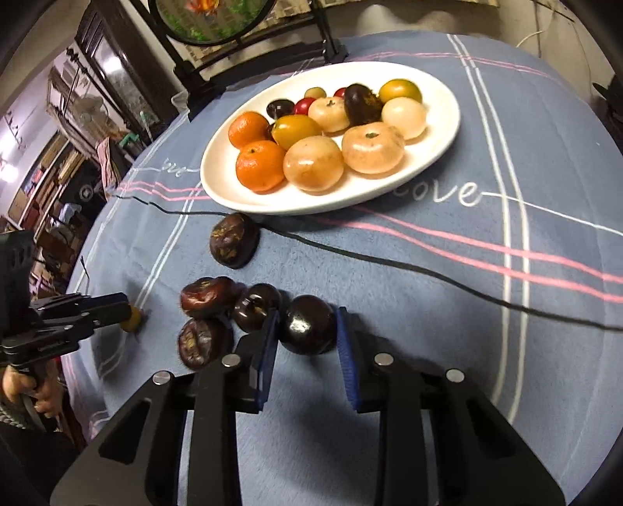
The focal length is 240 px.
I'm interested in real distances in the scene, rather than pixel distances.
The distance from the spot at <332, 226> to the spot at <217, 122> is 34 cm.
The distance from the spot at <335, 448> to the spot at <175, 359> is 14 cm.
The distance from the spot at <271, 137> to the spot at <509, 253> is 22 cm.
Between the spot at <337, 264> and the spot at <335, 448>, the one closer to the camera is the spot at <335, 448>.
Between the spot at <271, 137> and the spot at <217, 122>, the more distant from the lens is the spot at <217, 122>.
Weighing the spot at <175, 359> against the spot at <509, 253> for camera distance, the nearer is the spot at <509, 253>.
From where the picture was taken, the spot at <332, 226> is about 16 cm away.
